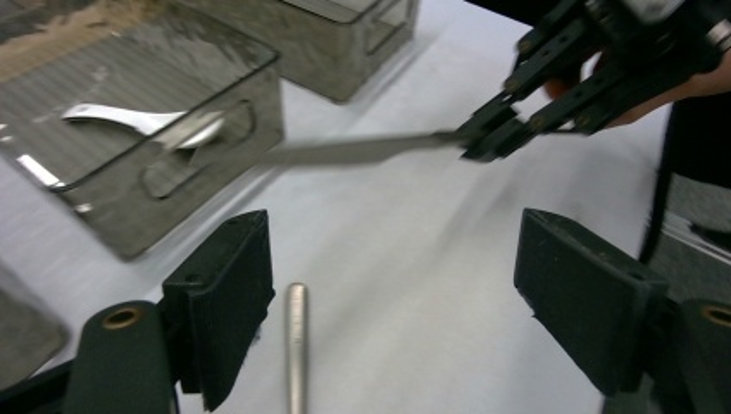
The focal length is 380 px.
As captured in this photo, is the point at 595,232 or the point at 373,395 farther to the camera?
the point at 595,232

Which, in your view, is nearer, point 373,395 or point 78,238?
point 373,395

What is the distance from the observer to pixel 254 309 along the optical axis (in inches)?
3.47

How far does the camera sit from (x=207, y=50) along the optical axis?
29.5 centimetres

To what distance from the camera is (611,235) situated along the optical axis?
0.281m

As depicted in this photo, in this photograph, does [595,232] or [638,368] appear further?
[595,232]

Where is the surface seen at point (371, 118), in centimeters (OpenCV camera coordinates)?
(0.5, -7.9, 33.1)

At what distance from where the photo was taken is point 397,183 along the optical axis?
29.2 cm

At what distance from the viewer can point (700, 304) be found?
0.204 ft

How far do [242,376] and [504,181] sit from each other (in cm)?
23.4

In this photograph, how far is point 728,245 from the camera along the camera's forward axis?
108.4 cm

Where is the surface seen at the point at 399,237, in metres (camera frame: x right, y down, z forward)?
(0.024, 0.021, 0.264)

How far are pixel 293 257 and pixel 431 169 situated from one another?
0.431 ft

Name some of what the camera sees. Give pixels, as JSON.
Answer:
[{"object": "held utensil", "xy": [362, 150]}]

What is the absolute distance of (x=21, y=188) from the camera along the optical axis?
0.258 meters

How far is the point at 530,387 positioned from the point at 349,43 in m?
0.266

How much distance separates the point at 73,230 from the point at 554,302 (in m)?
0.283

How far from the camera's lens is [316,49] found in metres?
0.306
